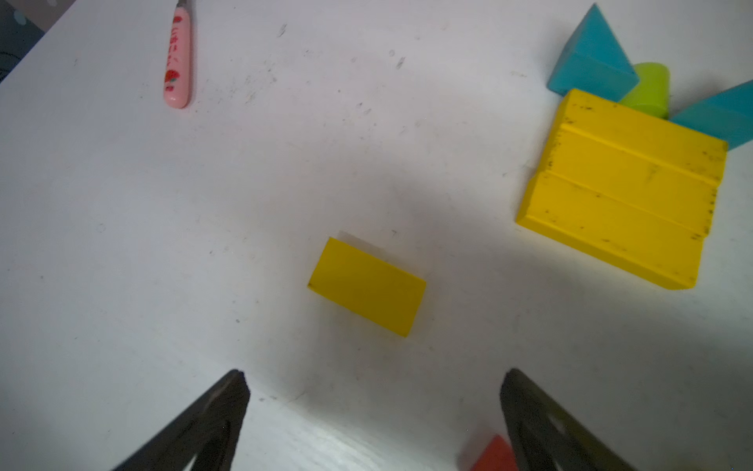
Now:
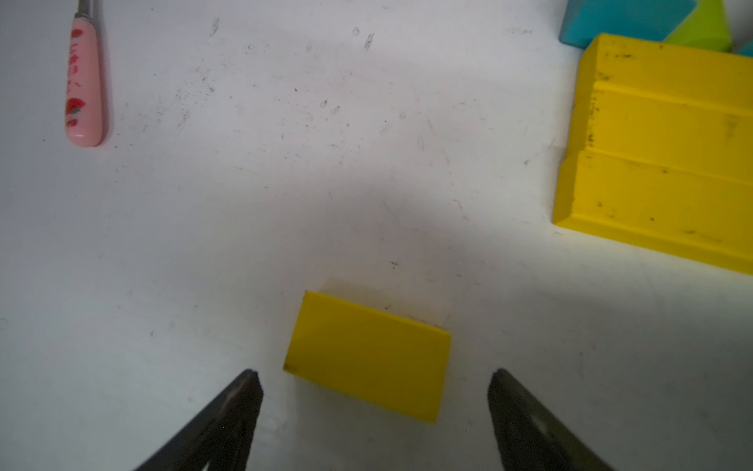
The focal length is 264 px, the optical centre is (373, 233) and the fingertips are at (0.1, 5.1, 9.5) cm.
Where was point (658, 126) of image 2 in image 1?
[600, 163]
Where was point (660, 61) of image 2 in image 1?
[612, 116]
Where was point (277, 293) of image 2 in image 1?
[306, 238]
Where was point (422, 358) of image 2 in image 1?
[405, 294]
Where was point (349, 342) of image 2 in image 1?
[356, 275]
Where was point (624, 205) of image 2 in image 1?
[564, 214]
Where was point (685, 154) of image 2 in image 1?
[614, 186]
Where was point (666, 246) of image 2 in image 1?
[590, 249]
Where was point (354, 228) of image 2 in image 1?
[368, 201]
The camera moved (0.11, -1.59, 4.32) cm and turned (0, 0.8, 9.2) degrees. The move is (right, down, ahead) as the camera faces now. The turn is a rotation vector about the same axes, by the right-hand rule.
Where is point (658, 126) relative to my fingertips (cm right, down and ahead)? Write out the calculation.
In image 1: (600, 163)
Lens distortion: small
With the camera's turn undone = (600, 163) rotated by (0, -0.8, -9.2) degrees = (580, 129)
Parallax in x = 580 - 658 = -78 px
Pixels from centre = 580 - 373 = 207 px
Depth = (focal length * move right - pixels from centre * move ahead) / parallax = (264 * 0.11 - 207 * 4.32) / (-78) = (29.04 - 894.24) / (-78) = -865.2 / (-78) = 11.1 cm
Right of the camera: about 12.0 cm
Down from the camera: about -4.2 cm
From the fingertips = (right, down, depth) - fingertips = (12.0, -4.2, 11.1) - (0.1, 5.1, 9.5) = (11.9, -9.3, 1.6) cm
Would the fingertips close on that exact spot? no
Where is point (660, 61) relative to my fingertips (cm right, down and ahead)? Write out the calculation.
In image 1: (612, 116)
Lens distortion: small
With the camera's turn undone = (612, 116) rotated by (0, -0.8, -9.2) degrees = (584, 81)
Parallax in x = 584 - 660 = -76 px
Pixels from centre = 584 - 373 = 211 px
Depth = (focal length * move right - pixels from centre * move ahead) / parallax = (264 * 0.11 - 211 * 4.32) / (-76) = (29.04 - 911.52) / (-76) = -882.48 / (-76) = 11.6 cm
Right of the camera: about 12.7 cm
Down from the camera: about -7.1 cm
From the fingertips = (right, down, depth) - fingertips = (12.7, -7.1, 11.6) - (0.1, 5.1, 9.5) = (12.6, -12.2, 2.1) cm
Would the fingertips close on that exact spot? no
